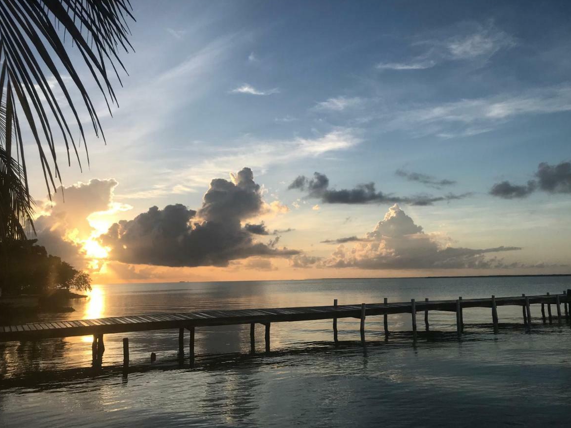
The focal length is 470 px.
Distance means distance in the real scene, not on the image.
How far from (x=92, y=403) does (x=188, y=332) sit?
3152 centimetres

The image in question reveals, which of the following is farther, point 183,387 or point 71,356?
point 71,356

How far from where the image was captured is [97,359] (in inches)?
1043

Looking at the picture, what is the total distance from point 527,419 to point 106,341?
34.8m

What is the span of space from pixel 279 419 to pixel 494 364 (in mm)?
14819

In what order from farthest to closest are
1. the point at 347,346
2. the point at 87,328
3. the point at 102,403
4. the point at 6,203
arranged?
the point at 347,346 > the point at 87,328 > the point at 102,403 > the point at 6,203

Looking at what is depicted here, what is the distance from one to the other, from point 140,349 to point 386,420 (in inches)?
936

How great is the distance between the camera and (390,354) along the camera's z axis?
1169 inches

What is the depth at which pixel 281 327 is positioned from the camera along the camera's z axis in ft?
165

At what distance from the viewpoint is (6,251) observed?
4.16 meters

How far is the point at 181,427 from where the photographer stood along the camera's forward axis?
15.6m

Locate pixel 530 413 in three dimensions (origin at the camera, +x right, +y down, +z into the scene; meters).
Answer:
(8.67, 7.08, 16.57)

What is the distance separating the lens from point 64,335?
22730 millimetres

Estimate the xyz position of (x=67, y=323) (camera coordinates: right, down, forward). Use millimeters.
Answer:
(-11424, 5732, 24705)

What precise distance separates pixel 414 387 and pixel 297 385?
204 inches

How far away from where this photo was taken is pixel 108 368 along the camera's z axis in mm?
26444

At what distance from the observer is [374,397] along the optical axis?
19.2 metres

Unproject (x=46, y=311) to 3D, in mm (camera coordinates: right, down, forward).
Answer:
(-38975, 15906, 76872)

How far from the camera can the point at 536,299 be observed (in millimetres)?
44916

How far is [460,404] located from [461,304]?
22756 millimetres

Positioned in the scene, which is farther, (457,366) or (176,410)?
(457,366)

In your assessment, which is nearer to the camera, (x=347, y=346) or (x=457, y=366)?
(x=457, y=366)

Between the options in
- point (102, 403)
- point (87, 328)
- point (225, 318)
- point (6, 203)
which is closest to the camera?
point (6, 203)
